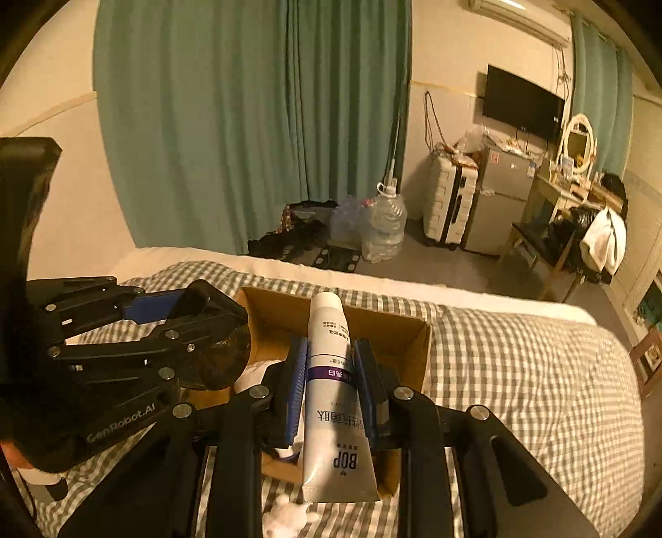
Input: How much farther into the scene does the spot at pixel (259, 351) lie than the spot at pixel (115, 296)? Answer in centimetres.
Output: 24.0 cm.
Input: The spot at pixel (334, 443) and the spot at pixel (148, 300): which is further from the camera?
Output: The spot at pixel (148, 300).
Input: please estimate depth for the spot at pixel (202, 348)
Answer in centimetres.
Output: 13.2 cm.
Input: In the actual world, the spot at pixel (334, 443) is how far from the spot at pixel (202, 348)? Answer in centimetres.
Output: 9.7 cm.
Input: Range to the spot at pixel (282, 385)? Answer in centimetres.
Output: 7.8 cm.
